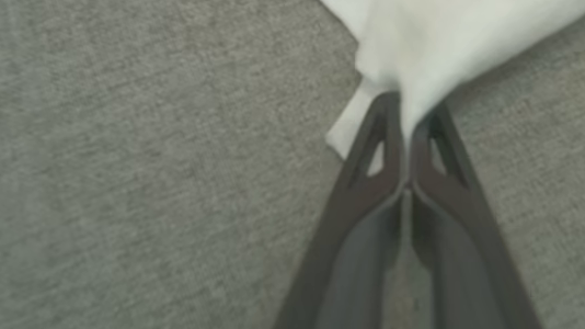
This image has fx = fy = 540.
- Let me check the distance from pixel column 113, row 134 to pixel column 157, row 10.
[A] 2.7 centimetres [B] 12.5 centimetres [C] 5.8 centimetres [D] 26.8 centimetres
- A
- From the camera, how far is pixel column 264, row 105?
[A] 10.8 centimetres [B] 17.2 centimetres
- A
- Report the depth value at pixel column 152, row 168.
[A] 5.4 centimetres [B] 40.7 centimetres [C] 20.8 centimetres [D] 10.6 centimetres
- D
